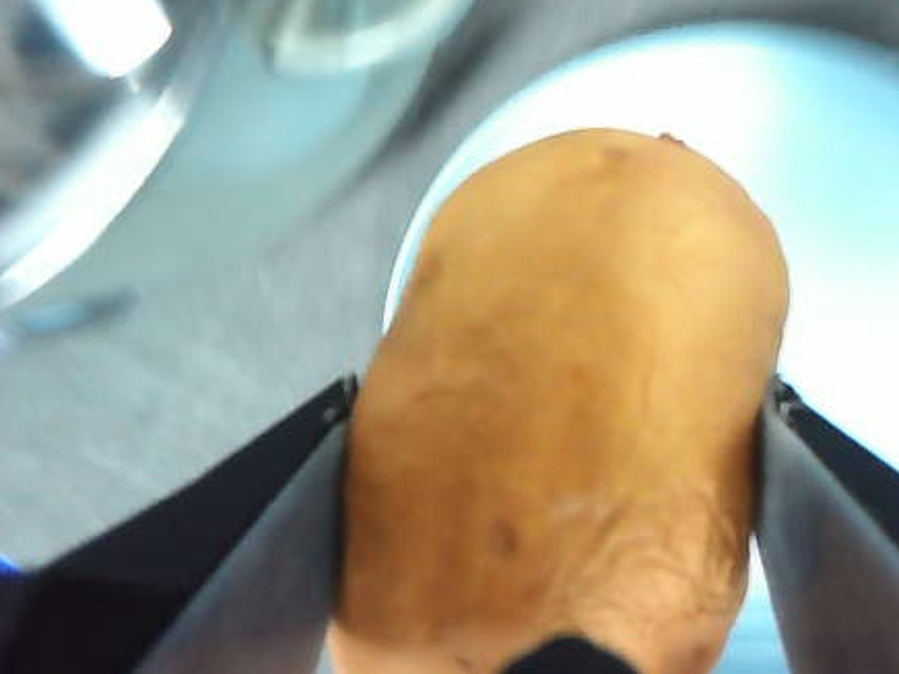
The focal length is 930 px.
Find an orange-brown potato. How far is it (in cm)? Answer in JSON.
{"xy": [549, 485], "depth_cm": 10.1}
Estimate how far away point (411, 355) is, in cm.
11.3
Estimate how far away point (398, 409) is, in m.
0.11
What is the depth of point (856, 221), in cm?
26.9
